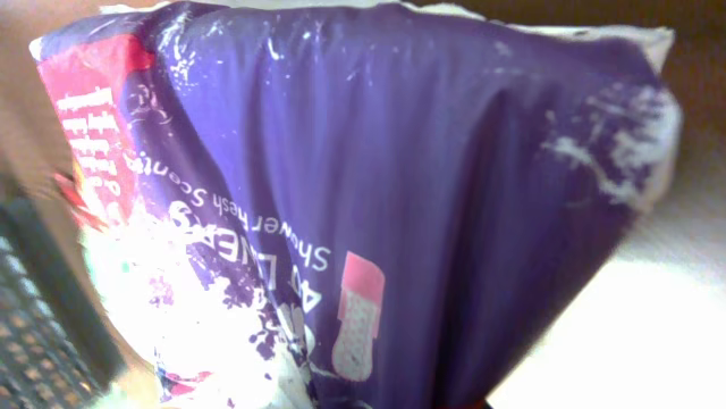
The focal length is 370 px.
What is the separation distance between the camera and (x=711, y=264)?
71mm

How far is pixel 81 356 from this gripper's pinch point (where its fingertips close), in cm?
66.1

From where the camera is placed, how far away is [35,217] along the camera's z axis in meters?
0.515

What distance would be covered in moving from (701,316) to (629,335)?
15 millimetres

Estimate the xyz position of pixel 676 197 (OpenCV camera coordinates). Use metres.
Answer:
(0.061, -0.001, 0.070)

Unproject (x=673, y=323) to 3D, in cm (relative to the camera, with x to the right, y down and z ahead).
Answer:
(6.8, 2.6, 7.9)

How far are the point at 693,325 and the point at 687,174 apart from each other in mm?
34

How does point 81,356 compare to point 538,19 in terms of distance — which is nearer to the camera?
point 538,19

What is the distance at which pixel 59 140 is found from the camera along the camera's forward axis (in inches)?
11.89

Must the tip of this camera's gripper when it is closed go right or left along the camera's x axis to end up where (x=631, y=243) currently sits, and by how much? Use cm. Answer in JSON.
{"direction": "right", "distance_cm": 5.8}

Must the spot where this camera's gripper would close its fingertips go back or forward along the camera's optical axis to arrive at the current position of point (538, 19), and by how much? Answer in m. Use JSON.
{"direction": "back", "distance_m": 0.021}

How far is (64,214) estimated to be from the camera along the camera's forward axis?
407mm

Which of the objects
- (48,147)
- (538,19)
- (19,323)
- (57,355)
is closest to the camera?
(538,19)

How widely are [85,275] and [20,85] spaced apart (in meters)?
0.292

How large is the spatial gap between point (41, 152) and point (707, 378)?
48.4 cm

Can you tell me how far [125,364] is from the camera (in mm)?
602

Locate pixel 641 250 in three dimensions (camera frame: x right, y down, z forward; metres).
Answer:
(0.060, 0.010, 0.077)

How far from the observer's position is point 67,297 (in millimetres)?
543

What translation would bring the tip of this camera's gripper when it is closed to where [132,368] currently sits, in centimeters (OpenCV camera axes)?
(-35.5, 22.3, 47.3)

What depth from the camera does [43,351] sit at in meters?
0.517

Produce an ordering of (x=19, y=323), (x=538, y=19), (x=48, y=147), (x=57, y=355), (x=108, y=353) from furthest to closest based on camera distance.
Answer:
(x=108, y=353), (x=57, y=355), (x=19, y=323), (x=48, y=147), (x=538, y=19)

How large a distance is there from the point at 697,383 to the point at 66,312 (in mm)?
699

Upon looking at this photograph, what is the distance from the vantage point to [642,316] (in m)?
0.082

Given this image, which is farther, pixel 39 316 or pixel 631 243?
pixel 39 316

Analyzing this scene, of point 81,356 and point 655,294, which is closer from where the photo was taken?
point 655,294

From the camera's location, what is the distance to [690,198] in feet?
0.227
